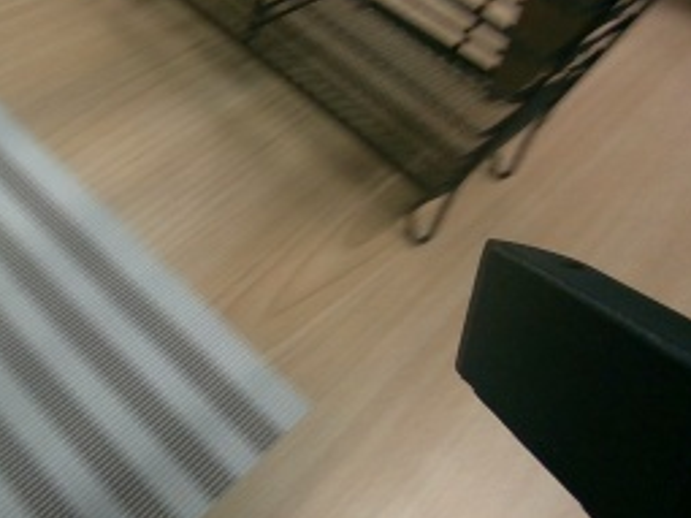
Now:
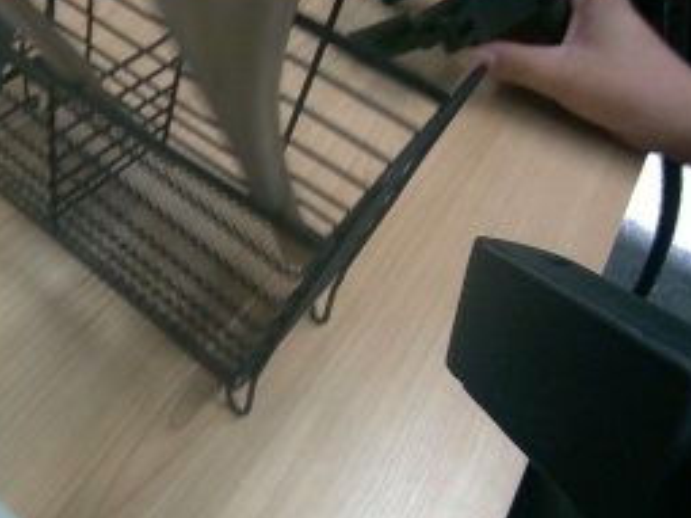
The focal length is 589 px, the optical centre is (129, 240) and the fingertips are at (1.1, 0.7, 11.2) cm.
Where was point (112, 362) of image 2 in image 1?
[291, 179]
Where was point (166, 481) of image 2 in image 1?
[343, 288]
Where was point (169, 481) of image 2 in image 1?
[346, 288]
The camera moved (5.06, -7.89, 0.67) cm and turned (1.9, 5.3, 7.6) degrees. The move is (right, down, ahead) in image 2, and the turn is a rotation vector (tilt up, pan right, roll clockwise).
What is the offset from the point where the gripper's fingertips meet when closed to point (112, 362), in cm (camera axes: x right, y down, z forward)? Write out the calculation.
In image 1: (291, 179)
Lens distortion: small
Without the rotation = (291, 179) rotated by (-1.9, -5.3, -7.6) degrees = (225, 183)
Parallax in y = 183 - 362 = -179 px
Pixels from centre = 183 - 240 = -57 px
Depth = (focal length × move down - pixels from centre × move ahead) / parallax = (589 × (-7.89) - (-57) × 0.67) / (-179) = (-4647.21 - (-38.19)) / (-179) = -4609.02 / (-179) = 25.7 cm
Right of the camera = (x - centre x) × depth / focal length = (112 - 129) × 25.7 / 589 = -0.7 cm
Down from the camera = (y - centre y) × depth / focal length = (362 - 240) × 25.7 / 589 = 5.3 cm
Offset = (right, down, depth) - fingertips = (-0.7, 5.3, 25.7) - (1.1, 0.7, 11.2) = (-1.8, 4.6, 14.5) cm
Would the fingertips close on that exact spot? no
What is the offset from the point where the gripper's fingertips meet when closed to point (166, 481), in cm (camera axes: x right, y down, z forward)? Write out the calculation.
In image 1: (343, 288)
Lens distortion: small
Without the rotation = (343, 288) rotated by (-1.9, -5.3, -7.6) degrees = (289, 282)
Parallax in y = 282 - 481 = -199 px
Pixels from centre = 282 - 240 = 42 px
Depth = (focal length × move down - pixels from centre × move ahead) / parallax = (589 × (-7.89) - 42 × 0.67) / (-199) = (-4647.21 - 28.14) / (-199) = -4675.35 / (-199) = 23.5 cm
Right of the camera = (x - centre x) × depth / focal length = (166 - 129) × 23.5 / 589 = 1.5 cm
Down from the camera = (y - centre y) × depth / focal length = (481 - 240) × 23.5 / 589 = 9.6 cm
Offset = (right, down, depth) - fingertips = (1.5, 9.6, 23.5) - (1.1, 0.7, 11.2) = (0.4, 8.9, 12.3) cm
Would the fingertips close on that exact spot? no
